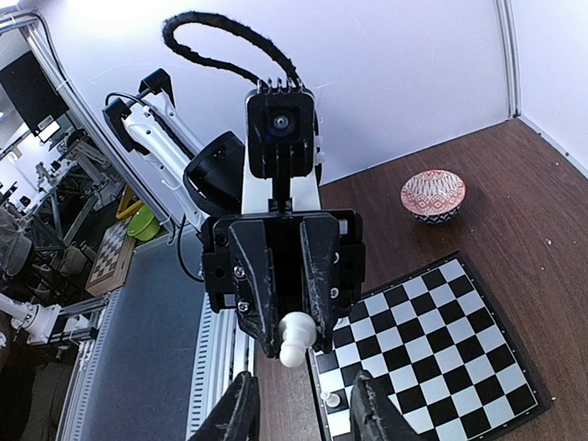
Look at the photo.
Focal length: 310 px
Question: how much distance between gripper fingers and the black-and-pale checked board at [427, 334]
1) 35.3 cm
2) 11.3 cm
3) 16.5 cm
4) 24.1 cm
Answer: 1

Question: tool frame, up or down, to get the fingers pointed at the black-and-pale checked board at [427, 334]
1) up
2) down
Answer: 2

